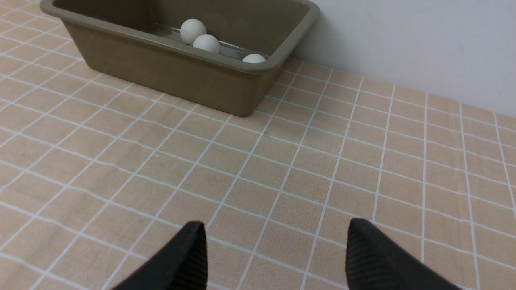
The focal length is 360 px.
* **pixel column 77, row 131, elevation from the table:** 0.0 cm
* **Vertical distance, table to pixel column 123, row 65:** 3.0 cm
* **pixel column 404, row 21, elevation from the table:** 9.4 cm
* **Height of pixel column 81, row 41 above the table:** 5.0 cm
